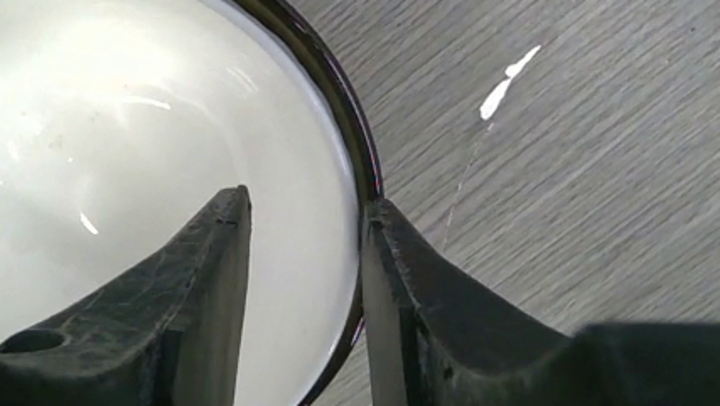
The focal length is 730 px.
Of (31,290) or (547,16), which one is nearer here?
(31,290)

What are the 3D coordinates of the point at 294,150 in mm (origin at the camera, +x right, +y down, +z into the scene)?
(-15, -12, 160)

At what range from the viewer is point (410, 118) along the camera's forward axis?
0.723 feet

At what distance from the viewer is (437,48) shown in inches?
8.45

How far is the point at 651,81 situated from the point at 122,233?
156 millimetres

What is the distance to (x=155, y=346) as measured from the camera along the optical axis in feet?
0.240

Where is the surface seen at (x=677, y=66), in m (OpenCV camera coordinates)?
(0.093, -0.041, 0.217)

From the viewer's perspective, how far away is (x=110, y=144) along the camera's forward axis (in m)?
0.170

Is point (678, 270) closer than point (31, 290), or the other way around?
point (31, 290)

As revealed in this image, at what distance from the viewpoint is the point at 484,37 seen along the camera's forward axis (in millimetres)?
214

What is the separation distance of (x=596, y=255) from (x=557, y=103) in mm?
50

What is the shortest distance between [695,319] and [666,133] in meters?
0.061

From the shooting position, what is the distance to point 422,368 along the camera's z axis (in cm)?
7.3

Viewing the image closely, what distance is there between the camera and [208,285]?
0.097 meters

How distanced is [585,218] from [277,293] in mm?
110

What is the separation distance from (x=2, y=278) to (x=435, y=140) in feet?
0.412

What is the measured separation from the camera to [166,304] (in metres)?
0.089

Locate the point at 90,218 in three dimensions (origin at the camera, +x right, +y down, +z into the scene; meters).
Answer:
(-0.066, 0.004, 0.176)

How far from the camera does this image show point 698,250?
233 millimetres

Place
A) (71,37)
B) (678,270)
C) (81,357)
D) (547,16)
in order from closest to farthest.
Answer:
(81,357) → (71,37) → (547,16) → (678,270)

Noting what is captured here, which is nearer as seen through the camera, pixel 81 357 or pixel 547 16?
pixel 81 357

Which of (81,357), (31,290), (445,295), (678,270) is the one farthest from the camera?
(678,270)

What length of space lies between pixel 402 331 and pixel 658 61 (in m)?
0.165
